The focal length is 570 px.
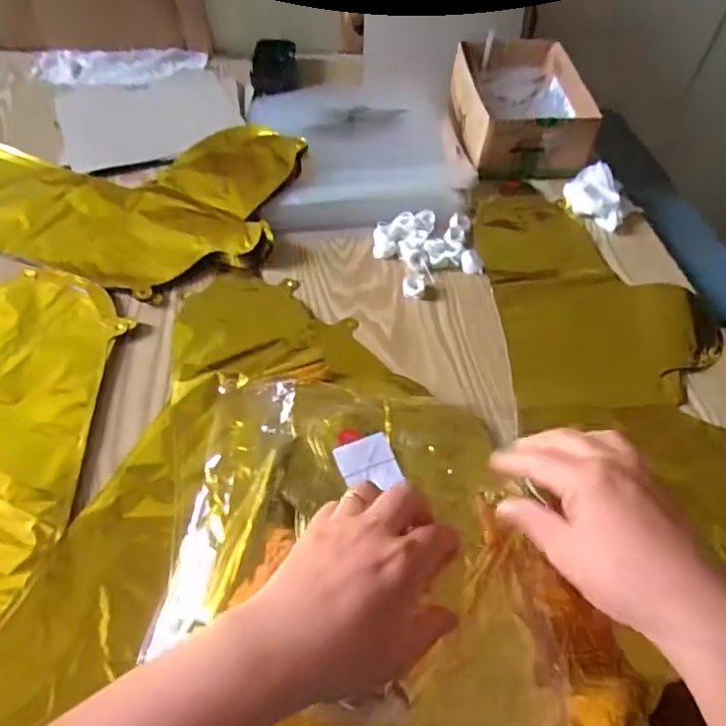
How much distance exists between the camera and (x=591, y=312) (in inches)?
20.83

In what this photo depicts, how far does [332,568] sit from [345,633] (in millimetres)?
29

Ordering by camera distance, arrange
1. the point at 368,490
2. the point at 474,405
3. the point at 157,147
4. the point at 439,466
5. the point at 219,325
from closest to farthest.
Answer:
the point at 368,490 → the point at 439,466 → the point at 474,405 → the point at 219,325 → the point at 157,147

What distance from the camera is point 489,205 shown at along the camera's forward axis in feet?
1.97

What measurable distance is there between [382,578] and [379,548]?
1.6cm

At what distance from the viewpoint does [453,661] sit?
0.33 meters

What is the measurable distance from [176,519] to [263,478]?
6.4cm

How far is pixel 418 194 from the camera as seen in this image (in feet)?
1.99

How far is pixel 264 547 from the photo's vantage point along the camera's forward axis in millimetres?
358

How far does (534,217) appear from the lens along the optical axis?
0.59 m

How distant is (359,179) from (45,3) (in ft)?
1.64

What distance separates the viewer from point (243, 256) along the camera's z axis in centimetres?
52.8

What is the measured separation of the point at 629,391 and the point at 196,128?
56.5cm

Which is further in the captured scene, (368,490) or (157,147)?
(157,147)

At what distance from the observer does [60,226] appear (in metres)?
0.56

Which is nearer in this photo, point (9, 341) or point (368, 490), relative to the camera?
point (368, 490)

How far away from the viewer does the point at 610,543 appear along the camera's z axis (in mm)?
285

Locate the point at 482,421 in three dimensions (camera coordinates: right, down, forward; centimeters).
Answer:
(9.0, 4.4, 42.8)

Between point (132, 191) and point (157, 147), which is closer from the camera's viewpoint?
point (132, 191)

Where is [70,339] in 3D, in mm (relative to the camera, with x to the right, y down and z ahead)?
(-241, -19, 469)

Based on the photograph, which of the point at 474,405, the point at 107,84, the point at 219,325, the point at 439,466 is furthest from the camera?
the point at 107,84

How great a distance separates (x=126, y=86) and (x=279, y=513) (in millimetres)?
633

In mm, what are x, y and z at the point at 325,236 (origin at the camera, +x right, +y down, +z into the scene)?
(-38, -125, 565)
